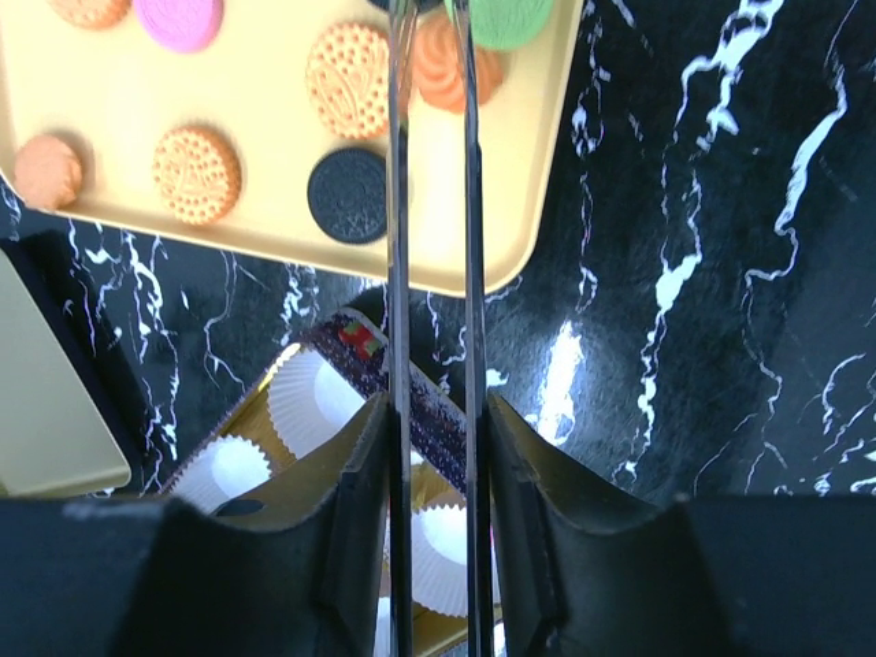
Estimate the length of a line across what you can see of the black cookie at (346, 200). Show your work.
Actual span ≈ 4.4 cm
Edges: (346, 148), (346, 242)
Span in the image = 242 − 148 = 94 px
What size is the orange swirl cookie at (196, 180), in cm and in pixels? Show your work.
Actual span ≈ 4.7 cm
Edges: (196, 127), (196, 223)
Span in the image = 223 − 127 = 96 px
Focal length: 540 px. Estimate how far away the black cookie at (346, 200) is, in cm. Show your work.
Distance from the camera = focal length × actual span ÷ span in the image = 540 × 4.4 ÷ 94 = 25.3 cm
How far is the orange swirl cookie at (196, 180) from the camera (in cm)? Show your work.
Distance from the camera = focal length × actual span ÷ span in the image = 540 × 4.7 ÷ 96 = 26.4 cm
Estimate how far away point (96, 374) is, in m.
0.350
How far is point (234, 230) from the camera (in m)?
0.285
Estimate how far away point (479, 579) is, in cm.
11.5
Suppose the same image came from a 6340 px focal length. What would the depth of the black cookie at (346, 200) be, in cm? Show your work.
Distance from the camera = focal length × actual span ÷ span in the image = 6340 × 4.4 ÷ 94 = 296.8 cm
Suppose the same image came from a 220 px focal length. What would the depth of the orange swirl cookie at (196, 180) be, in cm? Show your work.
Distance from the camera = focal length × actual span ÷ span in the image = 220 × 4.7 ÷ 96 = 10.8 cm
